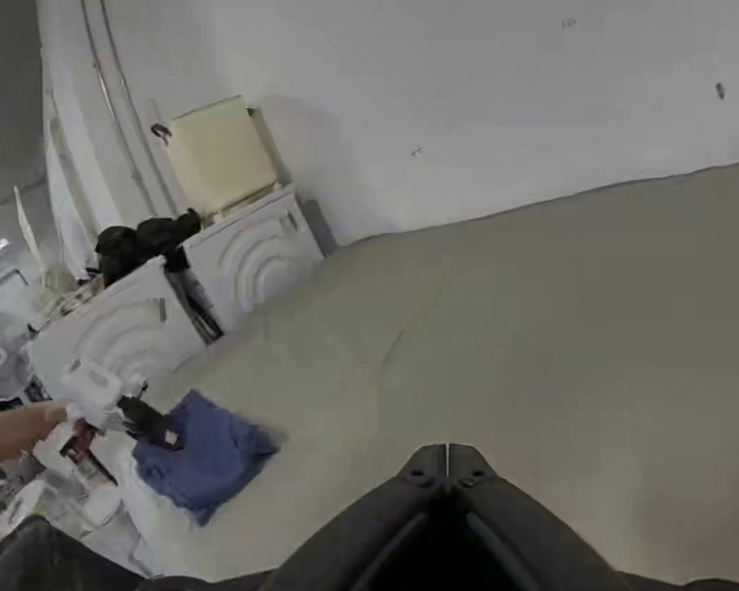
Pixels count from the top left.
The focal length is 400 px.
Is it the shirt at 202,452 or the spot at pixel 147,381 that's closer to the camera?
The shirt at 202,452.
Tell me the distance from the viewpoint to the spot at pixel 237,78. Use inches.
About 68.0 inches.
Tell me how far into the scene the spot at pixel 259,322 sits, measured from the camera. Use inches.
About 47.0 inches.
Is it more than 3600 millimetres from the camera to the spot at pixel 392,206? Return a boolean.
False
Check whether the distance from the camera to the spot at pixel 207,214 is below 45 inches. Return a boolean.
False
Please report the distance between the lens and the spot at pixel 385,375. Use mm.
About 580 millimetres.
